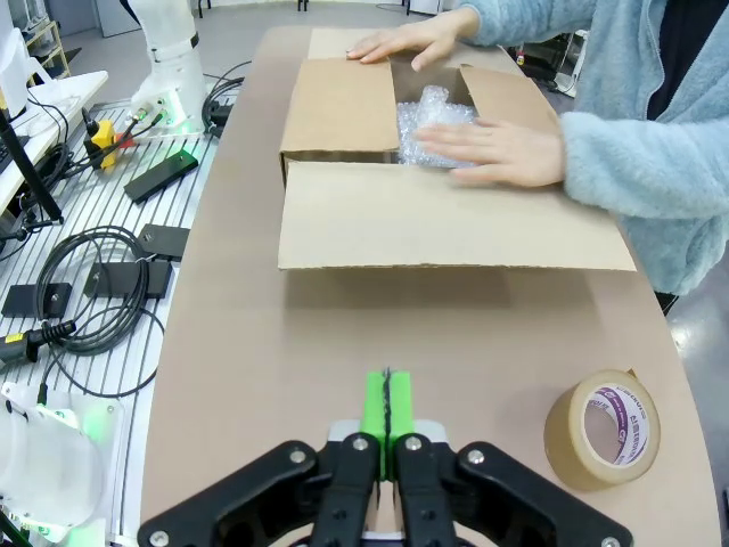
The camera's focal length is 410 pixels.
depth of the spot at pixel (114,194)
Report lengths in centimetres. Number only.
69.0
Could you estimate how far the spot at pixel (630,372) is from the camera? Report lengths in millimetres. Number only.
344
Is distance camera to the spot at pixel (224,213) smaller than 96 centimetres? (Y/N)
Y
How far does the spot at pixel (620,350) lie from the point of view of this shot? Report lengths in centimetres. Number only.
39.9
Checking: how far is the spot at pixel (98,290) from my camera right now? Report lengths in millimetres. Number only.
549
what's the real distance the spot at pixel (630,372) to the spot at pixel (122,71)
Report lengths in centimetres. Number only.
356.9
